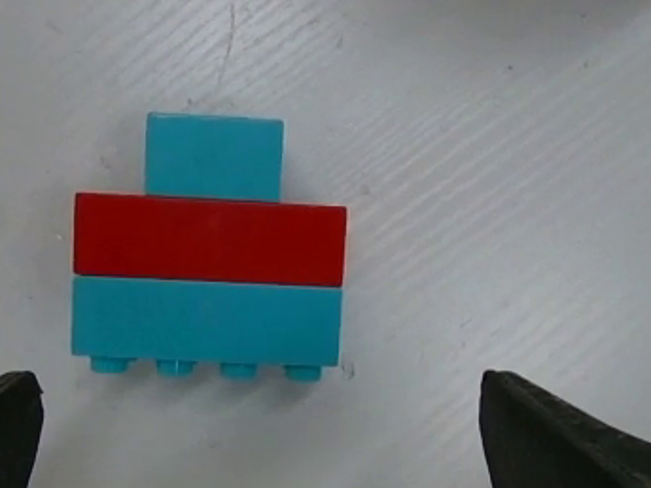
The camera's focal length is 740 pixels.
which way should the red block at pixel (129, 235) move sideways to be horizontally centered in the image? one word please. right
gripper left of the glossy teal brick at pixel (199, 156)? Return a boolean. false
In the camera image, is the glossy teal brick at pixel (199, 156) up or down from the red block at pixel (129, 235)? up
